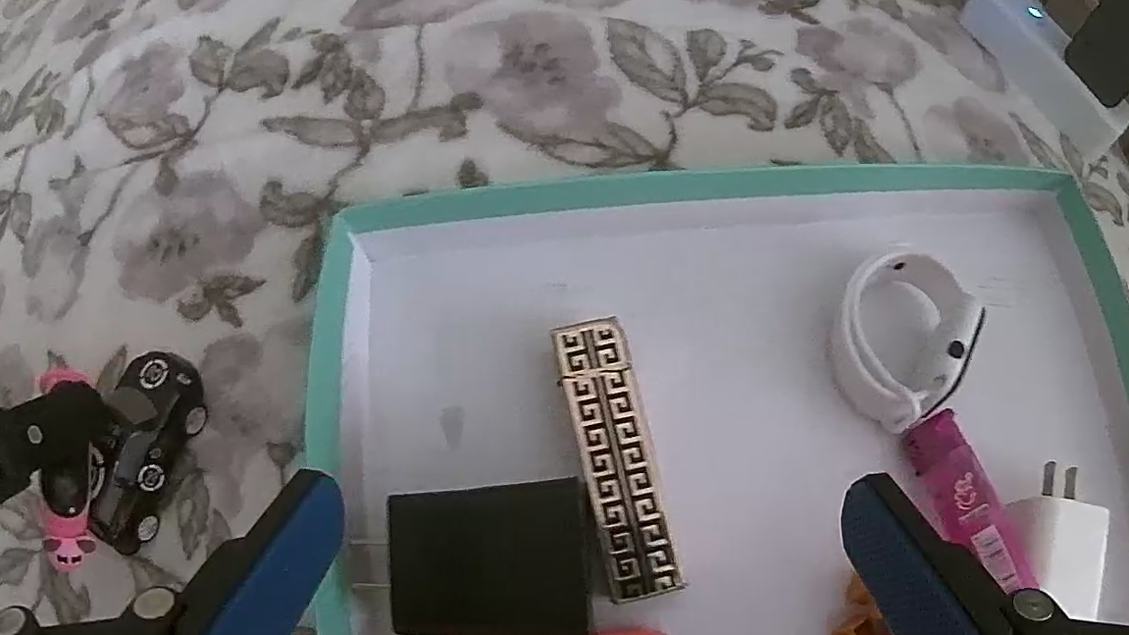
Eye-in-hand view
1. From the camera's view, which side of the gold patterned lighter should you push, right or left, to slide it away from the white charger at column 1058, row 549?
right
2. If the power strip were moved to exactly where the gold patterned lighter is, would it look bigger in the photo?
yes
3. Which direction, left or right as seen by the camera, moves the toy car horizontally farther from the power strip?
left
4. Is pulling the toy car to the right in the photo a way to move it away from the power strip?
no
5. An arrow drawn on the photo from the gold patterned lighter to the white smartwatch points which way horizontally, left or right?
right
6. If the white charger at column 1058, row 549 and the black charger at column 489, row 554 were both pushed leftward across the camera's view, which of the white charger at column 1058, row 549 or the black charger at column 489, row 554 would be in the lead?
the black charger
